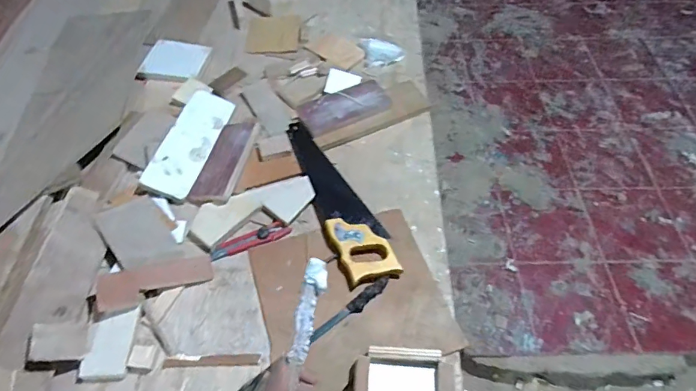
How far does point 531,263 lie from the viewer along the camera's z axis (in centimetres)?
143.9

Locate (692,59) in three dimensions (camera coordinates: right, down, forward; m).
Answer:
(1.507, -0.598, 1.924)

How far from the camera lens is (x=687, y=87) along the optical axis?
1.854 m

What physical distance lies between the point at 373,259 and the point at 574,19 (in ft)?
6.447

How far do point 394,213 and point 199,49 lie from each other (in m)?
0.670

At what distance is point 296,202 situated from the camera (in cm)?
87.2

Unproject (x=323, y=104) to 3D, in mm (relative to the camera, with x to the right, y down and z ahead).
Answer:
(-58, -210, 1014)

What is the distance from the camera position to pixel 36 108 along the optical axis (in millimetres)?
935

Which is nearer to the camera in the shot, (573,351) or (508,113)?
(573,351)

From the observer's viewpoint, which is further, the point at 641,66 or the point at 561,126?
the point at 641,66

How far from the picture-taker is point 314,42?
3.853 feet

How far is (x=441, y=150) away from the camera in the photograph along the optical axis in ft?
5.614

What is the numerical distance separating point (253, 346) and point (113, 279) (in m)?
0.275

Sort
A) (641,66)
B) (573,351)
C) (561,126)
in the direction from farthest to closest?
(641,66)
(561,126)
(573,351)

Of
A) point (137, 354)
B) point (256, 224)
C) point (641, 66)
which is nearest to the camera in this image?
point (137, 354)

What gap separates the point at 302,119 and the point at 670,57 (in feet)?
6.069

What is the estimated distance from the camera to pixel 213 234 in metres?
0.835

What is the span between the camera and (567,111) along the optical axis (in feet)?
5.883

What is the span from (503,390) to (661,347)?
506 millimetres

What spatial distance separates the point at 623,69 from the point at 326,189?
1733 mm

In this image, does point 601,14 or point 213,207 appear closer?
point 213,207

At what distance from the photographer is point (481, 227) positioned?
152.1cm

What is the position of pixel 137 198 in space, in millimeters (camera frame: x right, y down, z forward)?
(-411, 6, 858)
